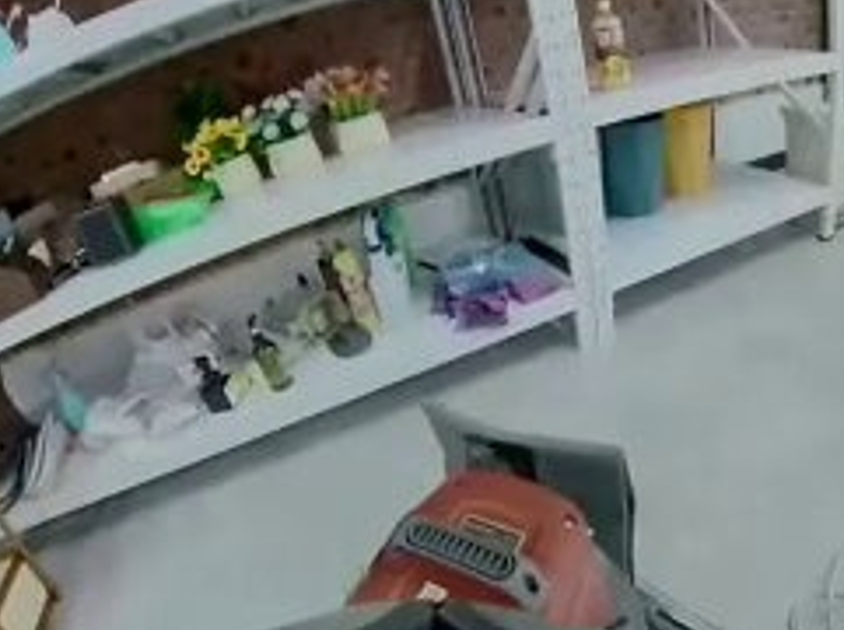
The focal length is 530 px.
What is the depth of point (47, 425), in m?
1.188
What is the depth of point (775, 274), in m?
1.426
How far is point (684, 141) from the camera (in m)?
1.409
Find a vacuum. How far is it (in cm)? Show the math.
Pixel: (506, 533)
Edges: (390, 533), (602, 555)
Size in pixels = sqrt((602 - 390)**2 + (555 - 533)**2) = 213 px
Actual size ~ 18.2 cm
Depth = focal length * actual size / size in pixels = 530 * 18.2 / 213 = 45.3 cm
